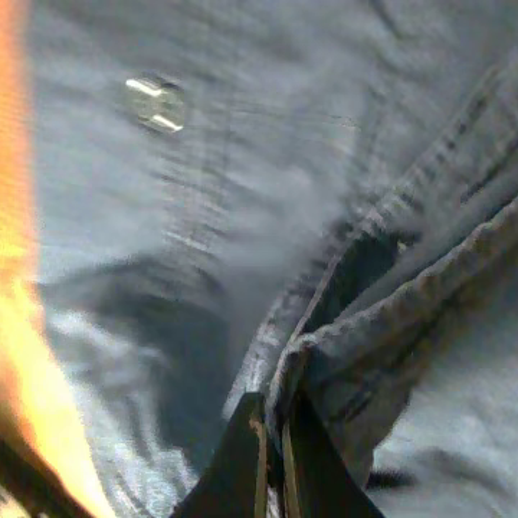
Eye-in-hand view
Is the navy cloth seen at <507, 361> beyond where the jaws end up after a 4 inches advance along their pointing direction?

No.

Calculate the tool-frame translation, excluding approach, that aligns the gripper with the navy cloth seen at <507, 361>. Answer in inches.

Right: 3.0 inches, down: 0.9 inches.

